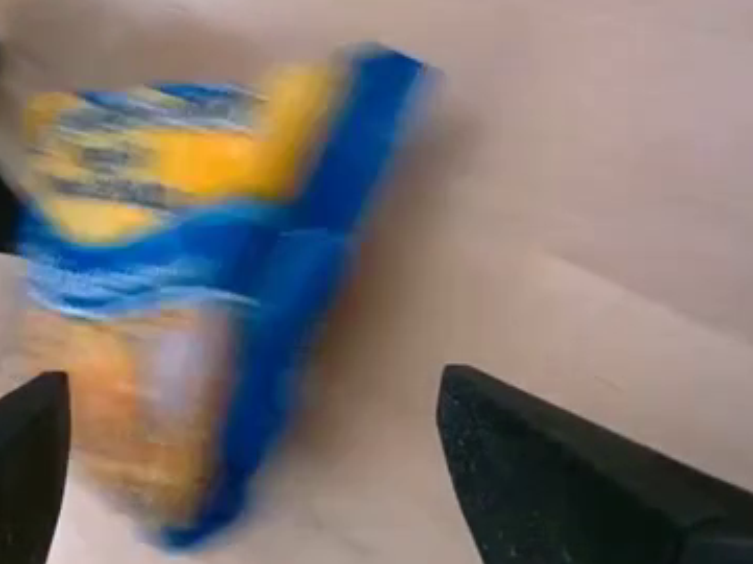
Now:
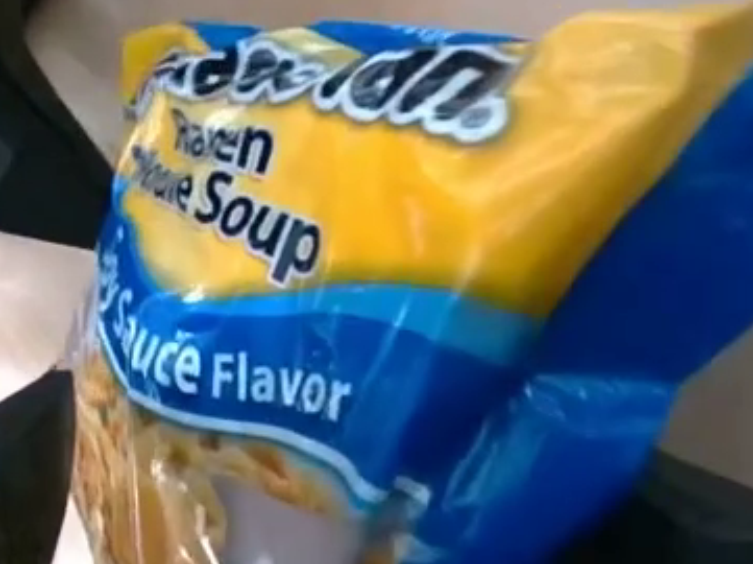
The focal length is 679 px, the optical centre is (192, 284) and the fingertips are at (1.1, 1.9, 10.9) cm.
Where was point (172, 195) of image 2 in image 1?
[79, 189]
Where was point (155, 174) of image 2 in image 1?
[65, 181]
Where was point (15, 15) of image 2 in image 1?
out of view
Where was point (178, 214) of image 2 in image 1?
[85, 199]
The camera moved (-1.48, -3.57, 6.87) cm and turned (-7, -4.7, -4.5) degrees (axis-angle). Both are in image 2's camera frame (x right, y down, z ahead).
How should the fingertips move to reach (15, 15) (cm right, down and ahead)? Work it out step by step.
Match in image 1: out of view, so can't triangulate
Estimated depth ≈ 17.3 cm
Right of the camera = (x - centre x) × depth / focal length = (15 - 192) × 17.3 / 679 = -4.5 cm
Down from the camera = (y - centre y) × depth / focal length = (15 - 284) × 17.3 / 679 = -6.9 cm
From the fingertips = (right, down, depth) - fingertips = (-4.5, -6.9, 17.3) - (1.1, 1.9, 10.9) = (-5.6, -8.8, 6.4) cm
If I closed now, would that point be between the fingertips? no
